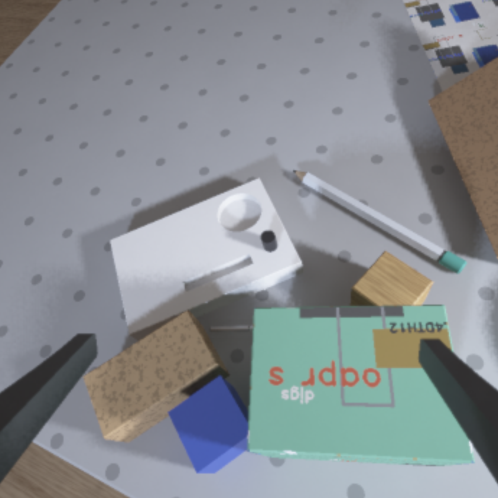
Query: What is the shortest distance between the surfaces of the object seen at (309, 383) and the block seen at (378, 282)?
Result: 4 millimeters
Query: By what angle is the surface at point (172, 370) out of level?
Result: 0 deg
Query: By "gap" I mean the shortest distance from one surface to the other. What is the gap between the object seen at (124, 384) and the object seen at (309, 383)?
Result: 27 millimeters
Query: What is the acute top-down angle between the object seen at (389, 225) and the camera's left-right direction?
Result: 43 deg
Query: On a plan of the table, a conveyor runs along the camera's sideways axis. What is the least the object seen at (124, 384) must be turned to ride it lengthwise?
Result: 31 deg
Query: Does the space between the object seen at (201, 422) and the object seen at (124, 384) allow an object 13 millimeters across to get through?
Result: no
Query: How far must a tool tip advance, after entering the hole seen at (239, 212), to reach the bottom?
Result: 7 millimeters
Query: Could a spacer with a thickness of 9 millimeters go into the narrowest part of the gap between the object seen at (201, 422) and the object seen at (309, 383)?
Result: no
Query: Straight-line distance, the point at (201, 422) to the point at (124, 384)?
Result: 53 millimeters
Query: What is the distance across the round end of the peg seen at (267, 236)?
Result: 10 millimeters
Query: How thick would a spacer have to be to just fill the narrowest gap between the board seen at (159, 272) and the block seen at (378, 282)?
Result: 40 millimeters
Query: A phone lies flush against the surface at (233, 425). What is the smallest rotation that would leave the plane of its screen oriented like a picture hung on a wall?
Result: 90 deg
